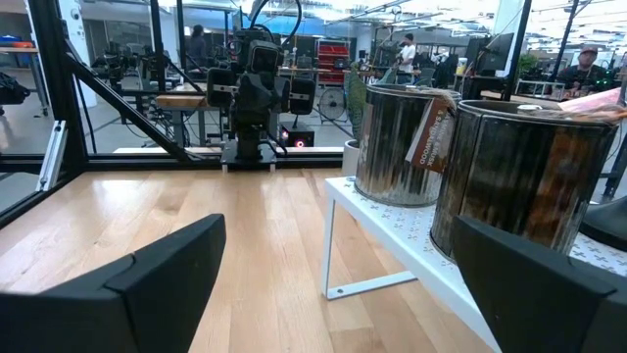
Prompt: Please report the distance between the lens and the surface at (481, 294). (in millimeters) A rough figure will do. Answer in JSON.
Response: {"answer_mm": 91}

Prompt: What is the distance between the camera and the surface at (236, 51) in millimeters? A rough figure will do. Answer in JSON.
Response: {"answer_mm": 599}

Prompt: How much distance separates the camera from the surface at (65, 117) in millimeters? A rough figure will do. Answer in JSON.
Response: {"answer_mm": 629}

Prompt: How much farther from the viewer is the surface at (385, 28) than the surface at (486, 121) in millimeters? A rough figure will do. Answer in JSON.
Response: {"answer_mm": 4523}

